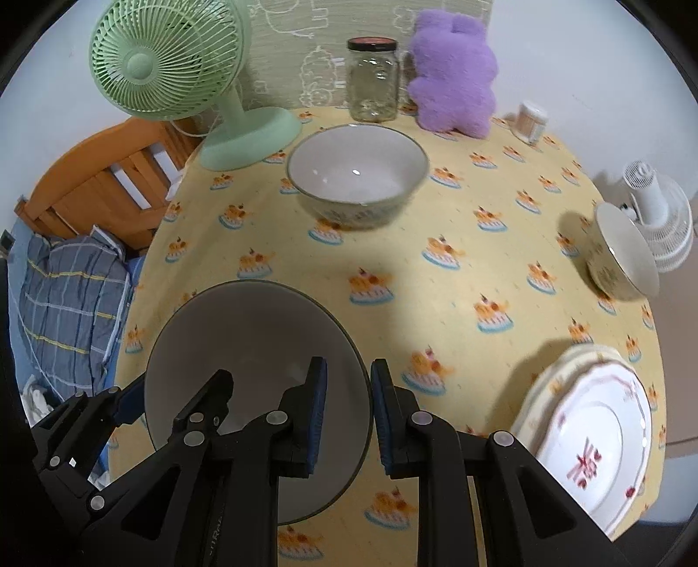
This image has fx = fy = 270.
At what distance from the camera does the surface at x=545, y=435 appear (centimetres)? 12.7 centimetres
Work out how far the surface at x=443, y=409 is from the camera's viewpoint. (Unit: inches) 7.4 inches
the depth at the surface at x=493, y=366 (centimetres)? 19.8 centimetres
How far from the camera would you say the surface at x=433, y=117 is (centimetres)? 31.7 centimetres
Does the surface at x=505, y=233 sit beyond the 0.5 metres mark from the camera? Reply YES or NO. NO
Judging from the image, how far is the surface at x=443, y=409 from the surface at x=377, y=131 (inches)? 10.6 inches
